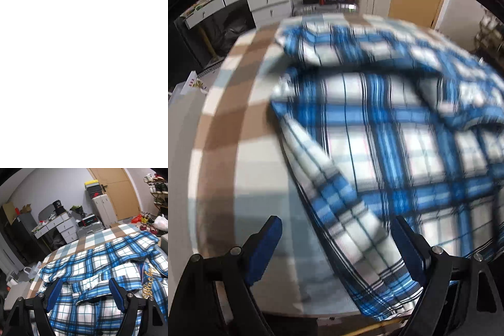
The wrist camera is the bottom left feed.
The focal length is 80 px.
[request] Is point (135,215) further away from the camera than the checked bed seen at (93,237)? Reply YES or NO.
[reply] YES
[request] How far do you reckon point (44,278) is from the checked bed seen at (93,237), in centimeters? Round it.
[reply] Roughly 36 cm
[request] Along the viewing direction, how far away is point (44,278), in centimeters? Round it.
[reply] Roughly 29 cm
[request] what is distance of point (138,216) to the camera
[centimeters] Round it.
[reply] Roughly 127 cm
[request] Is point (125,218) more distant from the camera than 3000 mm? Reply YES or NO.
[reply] NO
